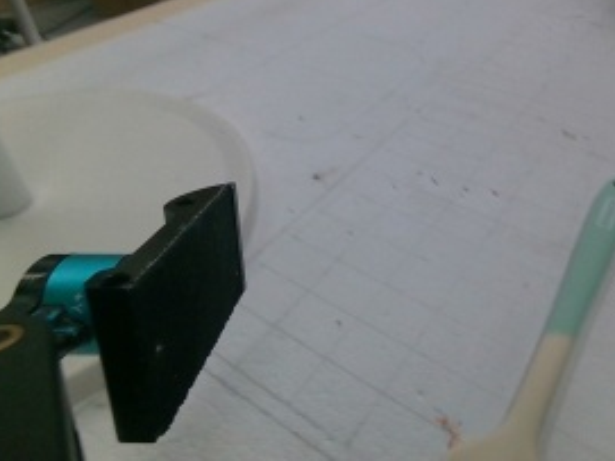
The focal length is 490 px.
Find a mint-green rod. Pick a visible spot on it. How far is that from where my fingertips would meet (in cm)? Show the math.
Where the fingertips would meet: pixel (425, 221), depth: about 11.4 cm
Mint-green rod: pixel (609, 216), depth: about 23.0 cm
Forward = object depth - fingertip depth = 23.0 - 11.4 = 11.6 cm
Right of the fingertips: about 9.6 cm
Down from the fingertips: about 0.6 cm
Total distance = sqrt(forward^2 + right^2 + down^2) = sqrt(11.6^2 + 9.6^2 + 0.6^2) = 15.1 cm
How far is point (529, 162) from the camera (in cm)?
26.3
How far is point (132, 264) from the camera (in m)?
0.071
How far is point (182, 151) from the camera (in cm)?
24.8
